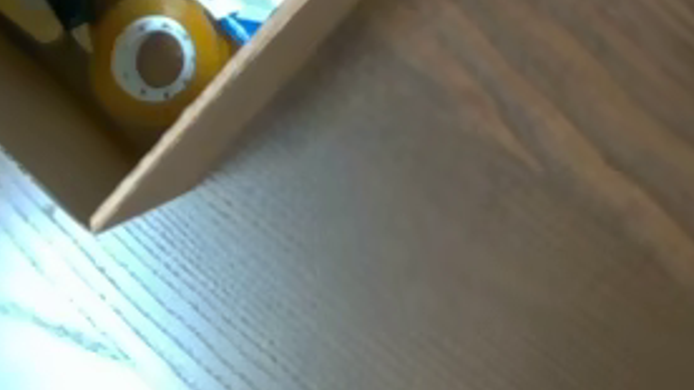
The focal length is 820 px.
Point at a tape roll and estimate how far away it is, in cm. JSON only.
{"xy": [162, 18], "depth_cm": 33.1}
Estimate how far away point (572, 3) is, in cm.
33.0
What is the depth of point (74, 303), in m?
0.368
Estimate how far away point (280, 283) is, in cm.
35.4
